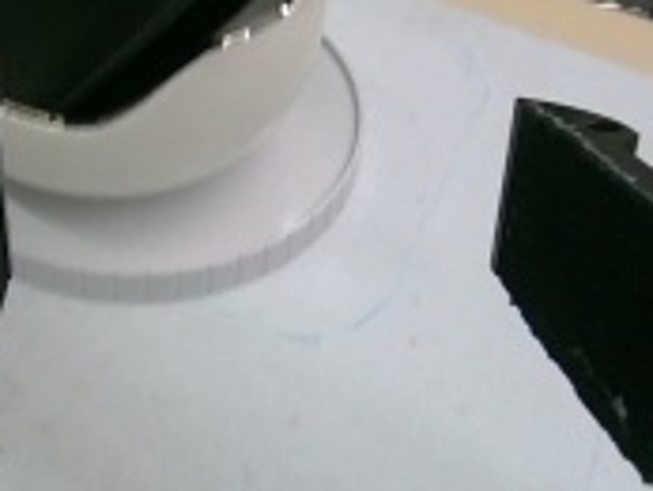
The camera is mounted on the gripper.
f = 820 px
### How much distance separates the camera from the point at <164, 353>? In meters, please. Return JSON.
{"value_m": 0.248}

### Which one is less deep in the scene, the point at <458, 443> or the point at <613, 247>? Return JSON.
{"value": "point at <613, 247>"}

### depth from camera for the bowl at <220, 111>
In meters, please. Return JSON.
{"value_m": 0.225}

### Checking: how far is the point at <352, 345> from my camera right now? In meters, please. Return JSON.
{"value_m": 0.262}

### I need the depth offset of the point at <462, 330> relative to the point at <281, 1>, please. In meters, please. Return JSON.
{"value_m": 0.058}

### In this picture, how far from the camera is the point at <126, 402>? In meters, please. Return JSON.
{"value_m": 0.235}

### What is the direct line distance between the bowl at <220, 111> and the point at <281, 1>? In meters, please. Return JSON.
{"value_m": 0.034}

